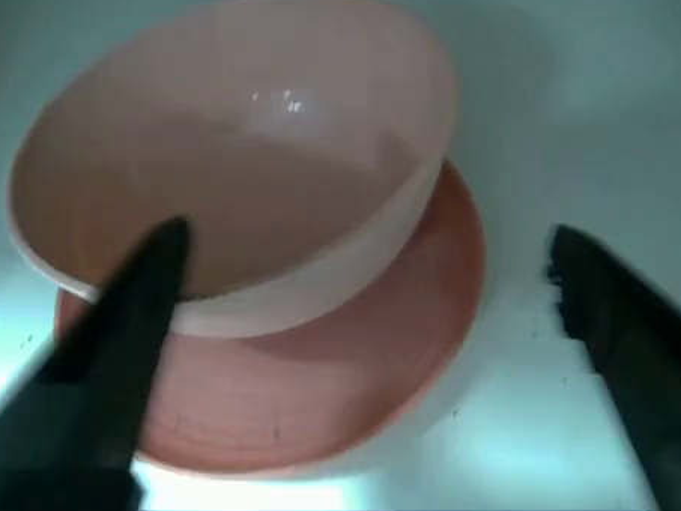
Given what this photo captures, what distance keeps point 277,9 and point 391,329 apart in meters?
0.146

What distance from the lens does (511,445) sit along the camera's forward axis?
0.167 metres

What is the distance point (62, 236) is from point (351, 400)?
0.387 ft

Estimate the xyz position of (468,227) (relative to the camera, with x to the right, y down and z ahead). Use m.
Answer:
(0.051, -0.011, 0.196)

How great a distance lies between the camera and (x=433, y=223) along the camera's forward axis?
20.1cm

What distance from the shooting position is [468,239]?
194mm

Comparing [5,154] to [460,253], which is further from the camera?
[5,154]

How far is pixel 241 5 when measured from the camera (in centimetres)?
21.3

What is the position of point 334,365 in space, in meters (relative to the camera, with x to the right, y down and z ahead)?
(-0.003, 0.042, 0.187)

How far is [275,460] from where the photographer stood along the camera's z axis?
0.577 ft

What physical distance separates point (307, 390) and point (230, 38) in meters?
0.156

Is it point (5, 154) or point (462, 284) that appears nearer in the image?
point (462, 284)

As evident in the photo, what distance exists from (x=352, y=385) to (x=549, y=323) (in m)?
0.076

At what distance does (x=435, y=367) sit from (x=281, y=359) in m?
0.059

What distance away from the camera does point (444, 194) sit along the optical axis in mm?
205

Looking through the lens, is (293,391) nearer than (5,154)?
Yes

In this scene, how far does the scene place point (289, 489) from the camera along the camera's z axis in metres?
0.177

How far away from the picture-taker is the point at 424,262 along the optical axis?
19.5 centimetres

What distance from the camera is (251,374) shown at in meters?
0.193

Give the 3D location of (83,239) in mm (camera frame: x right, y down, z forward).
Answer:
(-94, -6, 177)

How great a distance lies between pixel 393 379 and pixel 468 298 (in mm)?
41
